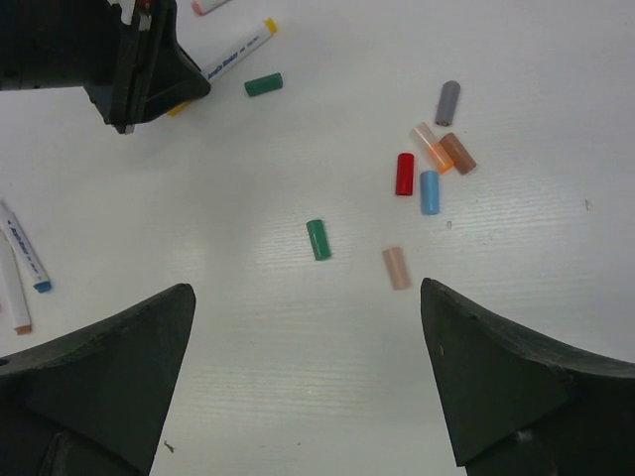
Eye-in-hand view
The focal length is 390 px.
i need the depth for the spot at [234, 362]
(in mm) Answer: Maybe 316 millimetres.
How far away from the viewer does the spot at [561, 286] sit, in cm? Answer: 26.4 centimetres, roughly.
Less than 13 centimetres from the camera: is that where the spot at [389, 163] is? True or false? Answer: False
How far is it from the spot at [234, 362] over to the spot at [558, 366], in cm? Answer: ~28.1 centimetres
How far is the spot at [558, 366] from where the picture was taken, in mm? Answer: 69 millimetres or so.
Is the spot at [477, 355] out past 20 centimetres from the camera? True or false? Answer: False
